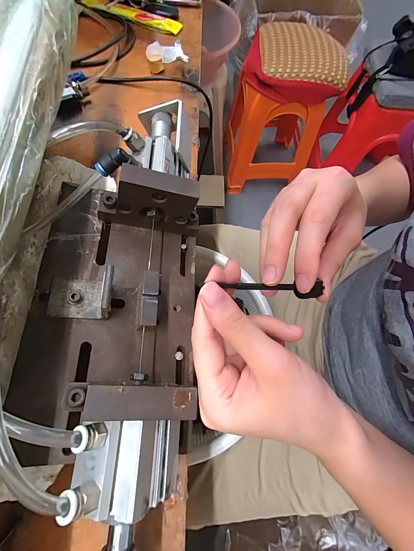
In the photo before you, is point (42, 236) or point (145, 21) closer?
point (42, 236)

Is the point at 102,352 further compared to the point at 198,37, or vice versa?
the point at 198,37

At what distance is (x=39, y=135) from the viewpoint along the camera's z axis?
20.1cm

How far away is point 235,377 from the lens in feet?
0.509

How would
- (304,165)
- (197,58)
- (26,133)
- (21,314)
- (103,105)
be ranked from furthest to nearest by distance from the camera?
(304,165) → (197,58) → (103,105) → (21,314) → (26,133)

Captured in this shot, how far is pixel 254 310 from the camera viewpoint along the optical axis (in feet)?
1.674

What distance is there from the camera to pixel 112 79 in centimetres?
41.7

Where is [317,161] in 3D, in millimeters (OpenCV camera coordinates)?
(461, -478, 1111)

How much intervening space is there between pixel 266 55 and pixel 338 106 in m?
0.485

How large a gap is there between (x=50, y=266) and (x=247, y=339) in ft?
0.638

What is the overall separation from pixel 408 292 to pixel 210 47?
1116mm

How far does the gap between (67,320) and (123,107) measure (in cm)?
34.5

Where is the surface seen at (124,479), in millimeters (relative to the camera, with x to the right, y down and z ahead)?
(-50, 122, 161)

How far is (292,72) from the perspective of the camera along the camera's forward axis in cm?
79.4

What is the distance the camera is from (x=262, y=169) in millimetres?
1099

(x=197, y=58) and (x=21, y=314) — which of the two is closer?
(x=21, y=314)

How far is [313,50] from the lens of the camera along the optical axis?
0.827 m

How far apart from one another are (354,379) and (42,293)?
348mm

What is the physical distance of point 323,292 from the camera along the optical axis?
0.608 ft

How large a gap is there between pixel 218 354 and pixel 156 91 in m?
0.439

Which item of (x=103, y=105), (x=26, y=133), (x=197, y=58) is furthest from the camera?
(x=197, y=58)

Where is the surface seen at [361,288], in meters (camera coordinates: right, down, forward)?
(0.194, 0.017, 0.340)

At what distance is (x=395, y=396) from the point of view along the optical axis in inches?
11.07
